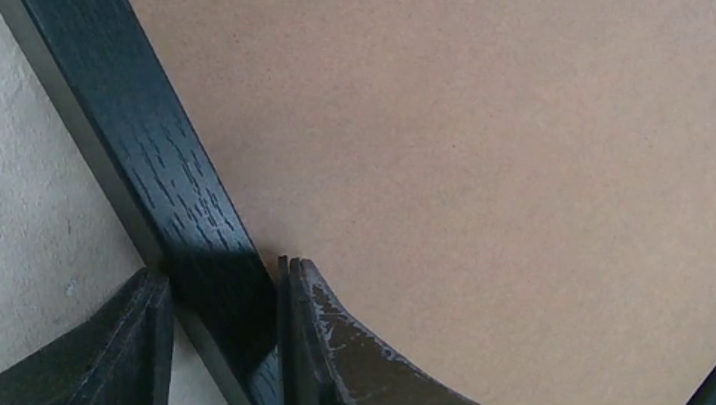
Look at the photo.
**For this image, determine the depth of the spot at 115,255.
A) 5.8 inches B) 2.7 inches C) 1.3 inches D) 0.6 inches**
A

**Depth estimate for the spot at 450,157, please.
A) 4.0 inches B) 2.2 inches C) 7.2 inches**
C

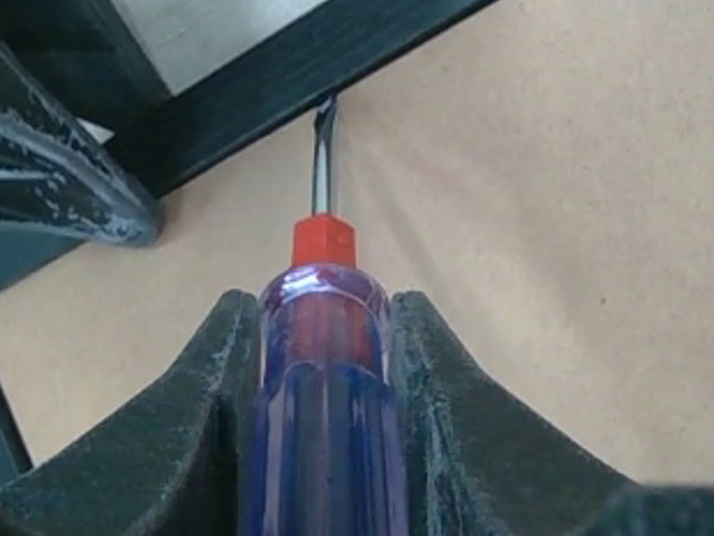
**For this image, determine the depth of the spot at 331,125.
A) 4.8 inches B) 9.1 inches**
B

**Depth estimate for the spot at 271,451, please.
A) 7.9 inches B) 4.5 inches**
B

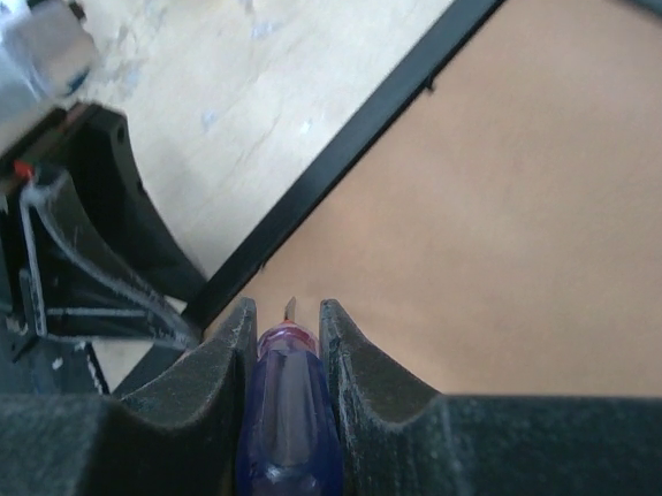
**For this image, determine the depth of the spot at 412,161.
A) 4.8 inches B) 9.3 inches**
B

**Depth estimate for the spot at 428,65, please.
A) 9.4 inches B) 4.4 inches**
A

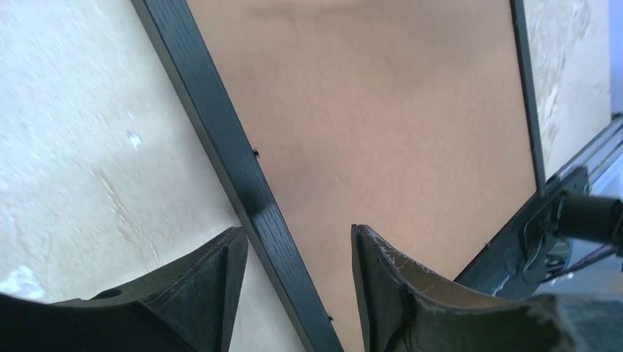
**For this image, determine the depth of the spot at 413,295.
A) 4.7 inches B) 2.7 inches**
B

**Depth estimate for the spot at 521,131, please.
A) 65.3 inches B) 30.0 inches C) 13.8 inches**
C

